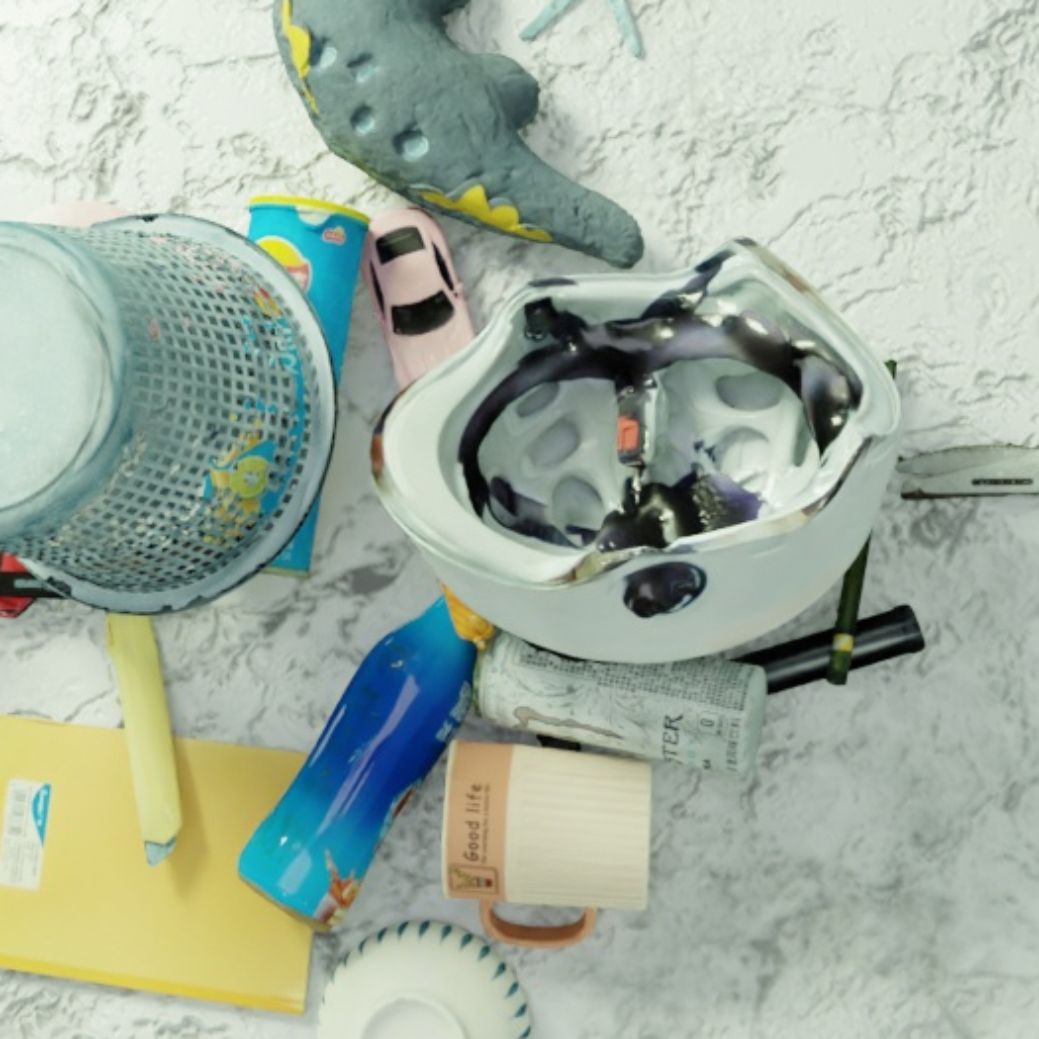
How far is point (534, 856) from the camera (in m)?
0.929
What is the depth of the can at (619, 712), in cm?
96.1
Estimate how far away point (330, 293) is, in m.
0.999
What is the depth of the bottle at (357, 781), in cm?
99.6
